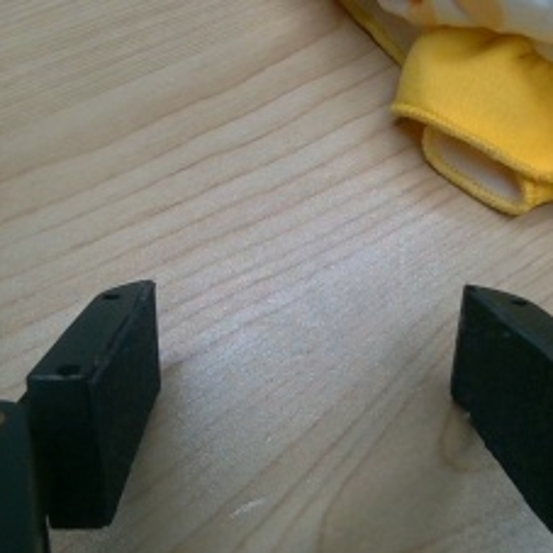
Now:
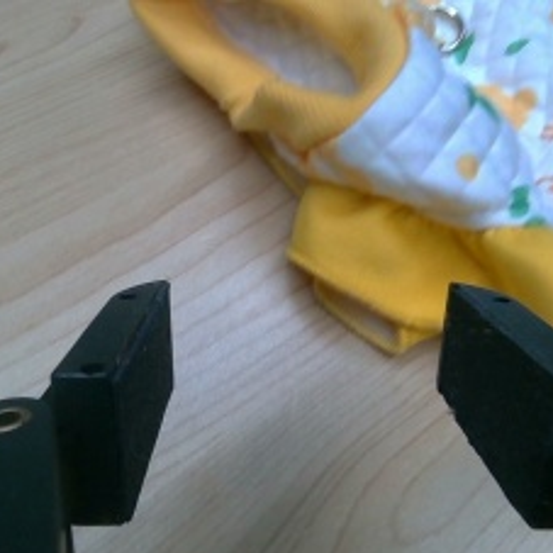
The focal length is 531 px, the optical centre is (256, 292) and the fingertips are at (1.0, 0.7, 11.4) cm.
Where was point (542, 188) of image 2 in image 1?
out of view
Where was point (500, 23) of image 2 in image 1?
out of view
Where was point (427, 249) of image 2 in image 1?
out of view
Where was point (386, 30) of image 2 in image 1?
out of view
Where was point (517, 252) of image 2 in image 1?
out of view
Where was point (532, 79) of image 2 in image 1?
out of view
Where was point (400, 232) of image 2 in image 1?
[528, 80]
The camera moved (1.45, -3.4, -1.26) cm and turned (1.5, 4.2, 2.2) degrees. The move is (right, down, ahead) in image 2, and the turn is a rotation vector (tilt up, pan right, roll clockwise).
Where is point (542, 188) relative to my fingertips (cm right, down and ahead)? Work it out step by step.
Match in image 1: out of view, so can't triangulate
Depth by eye ≈ 14.6 cm
Right of the camera = (x - centre x) * depth / focal length = (542 - 256) * 14.6 / 531 = 7.9 cm
Down from the camera = (y - centre y) * depth / focal length = (188 - 292) * 14.6 / 531 = -2.9 cm
Offset = (right, down, depth) - fingertips = (7.9, -2.9, 14.6) - (1.0, 0.7, 11.4) = (6.9, -3.6, 3.2) cm
If I closed now, would that point be between the fingertips? no
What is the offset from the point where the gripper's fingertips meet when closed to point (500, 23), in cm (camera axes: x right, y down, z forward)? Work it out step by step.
Match in image 1: out of view, so can't triangulate
Depth by eye ≈ 19.4 cm
Right of the camera ≈ 9.0 cm
Down from the camera ≈ -10.0 cm
Offset = (right, down, depth) - fingertips = (9.0, -10.0, 19.4) - (1.0, 0.7, 11.4) = (8.0, -10.7, 8.0) cm
If I closed now, would that point be between the fingertips? no
